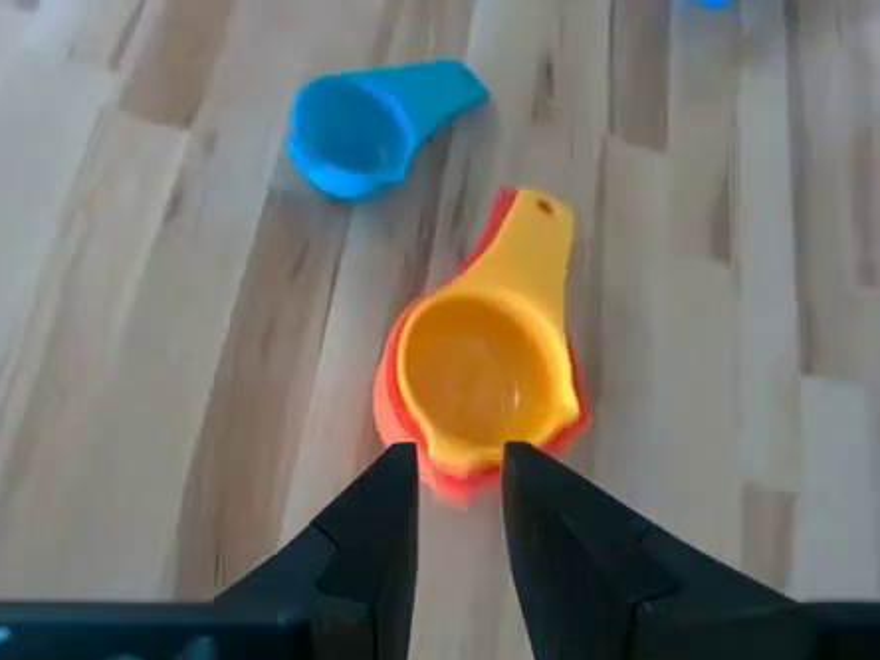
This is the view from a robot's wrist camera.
**From the wrist camera view, how far is the orange measuring cup from the fingertips, in inches? Roughly is fine.**
7 inches

